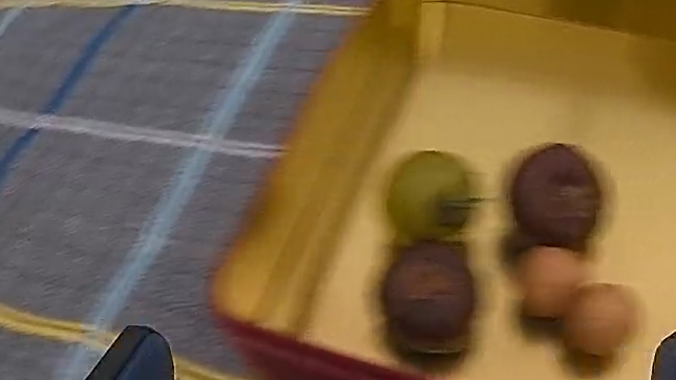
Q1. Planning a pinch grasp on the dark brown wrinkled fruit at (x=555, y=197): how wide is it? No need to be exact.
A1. 35 millimetres.

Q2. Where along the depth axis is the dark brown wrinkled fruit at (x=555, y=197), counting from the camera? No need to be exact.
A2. 228 millimetres.

